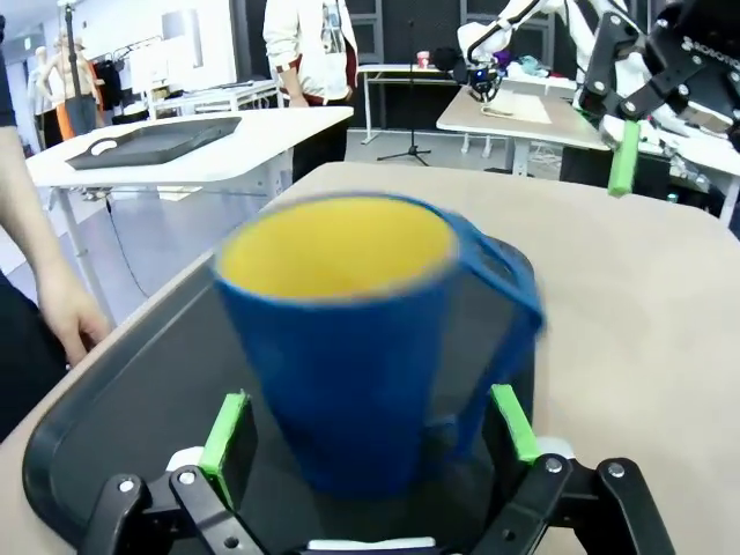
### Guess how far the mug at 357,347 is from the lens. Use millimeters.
109

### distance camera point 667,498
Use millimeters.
152

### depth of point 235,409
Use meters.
0.128

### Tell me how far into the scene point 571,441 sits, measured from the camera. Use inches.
7.6

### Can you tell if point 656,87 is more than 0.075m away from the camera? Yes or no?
Yes.

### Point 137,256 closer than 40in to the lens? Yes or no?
No.

